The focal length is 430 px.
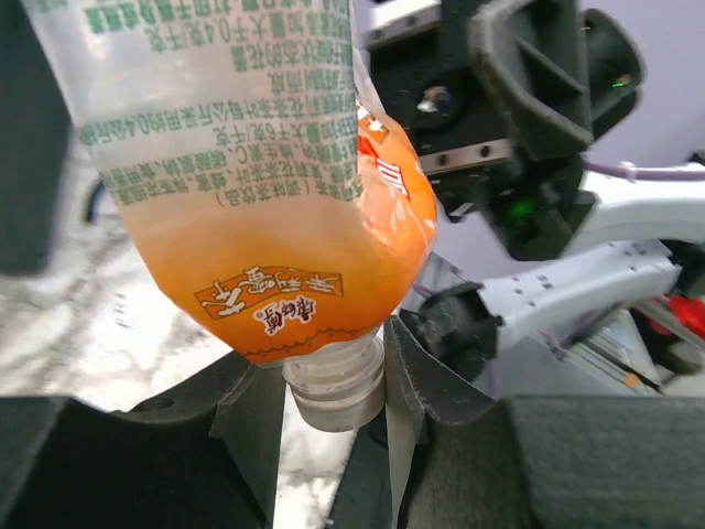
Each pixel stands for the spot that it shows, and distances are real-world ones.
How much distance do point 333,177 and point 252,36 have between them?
2.3 cm

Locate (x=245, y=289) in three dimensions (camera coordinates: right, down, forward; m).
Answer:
(-0.020, 0.003, 0.077)

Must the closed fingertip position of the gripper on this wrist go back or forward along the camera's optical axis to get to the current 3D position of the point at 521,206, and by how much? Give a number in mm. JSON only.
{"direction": "forward", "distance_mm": 143}

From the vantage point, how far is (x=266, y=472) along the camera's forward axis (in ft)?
0.35

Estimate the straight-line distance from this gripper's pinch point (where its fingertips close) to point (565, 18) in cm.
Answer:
14.7

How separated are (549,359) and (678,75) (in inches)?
17.63

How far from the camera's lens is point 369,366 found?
4.72 inches

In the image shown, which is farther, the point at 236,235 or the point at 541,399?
the point at 236,235

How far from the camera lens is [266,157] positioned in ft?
0.22

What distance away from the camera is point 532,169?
28.1cm

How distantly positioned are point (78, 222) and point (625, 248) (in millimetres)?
574

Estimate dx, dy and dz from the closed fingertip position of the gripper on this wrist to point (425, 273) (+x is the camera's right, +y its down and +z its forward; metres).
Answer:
(0.124, -0.012, 0.577)

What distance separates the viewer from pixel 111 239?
46.4 centimetres

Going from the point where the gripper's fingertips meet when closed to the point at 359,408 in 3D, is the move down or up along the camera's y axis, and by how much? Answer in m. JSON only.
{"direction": "down", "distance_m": 0.021}

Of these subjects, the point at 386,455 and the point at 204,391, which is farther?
the point at 386,455

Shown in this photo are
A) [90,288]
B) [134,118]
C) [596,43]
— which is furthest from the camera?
[90,288]

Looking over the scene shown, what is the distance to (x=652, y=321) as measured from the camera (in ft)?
4.25

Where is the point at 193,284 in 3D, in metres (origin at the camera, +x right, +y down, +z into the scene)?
(-0.028, 0.003, 0.075)

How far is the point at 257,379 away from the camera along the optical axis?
95 millimetres

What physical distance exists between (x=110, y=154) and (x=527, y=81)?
131mm

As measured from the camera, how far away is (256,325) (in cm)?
8.1

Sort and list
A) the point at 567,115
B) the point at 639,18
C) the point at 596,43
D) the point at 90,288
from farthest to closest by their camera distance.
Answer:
the point at 639,18 → the point at 90,288 → the point at 596,43 → the point at 567,115

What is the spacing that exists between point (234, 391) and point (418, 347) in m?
0.05

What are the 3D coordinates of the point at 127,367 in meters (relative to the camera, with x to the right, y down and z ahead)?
(-0.201, 0.086, 0.376)

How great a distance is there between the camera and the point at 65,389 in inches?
13.38

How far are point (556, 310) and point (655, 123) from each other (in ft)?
1.16
